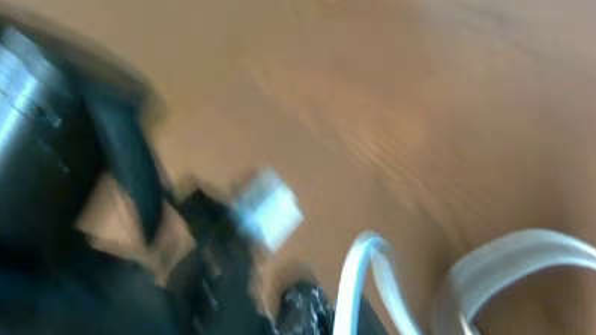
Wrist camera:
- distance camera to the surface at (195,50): 776 millimetres.
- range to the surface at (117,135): 154 millimetres.
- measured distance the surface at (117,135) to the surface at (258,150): 497 millimetres.
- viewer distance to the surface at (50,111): 146 millimetres.
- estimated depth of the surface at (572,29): 520 millimetres.
